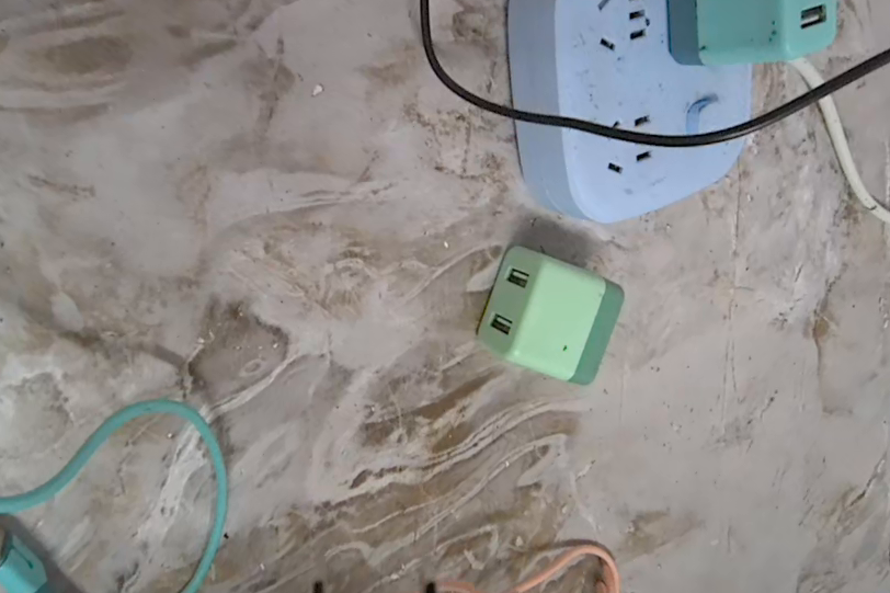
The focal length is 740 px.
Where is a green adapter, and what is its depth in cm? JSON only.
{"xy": [548, 320], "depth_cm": 27.7}
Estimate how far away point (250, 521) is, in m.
0.27
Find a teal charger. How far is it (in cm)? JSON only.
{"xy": [753, 4], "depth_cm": 23.2}
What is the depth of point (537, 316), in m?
0.28
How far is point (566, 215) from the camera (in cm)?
30.2
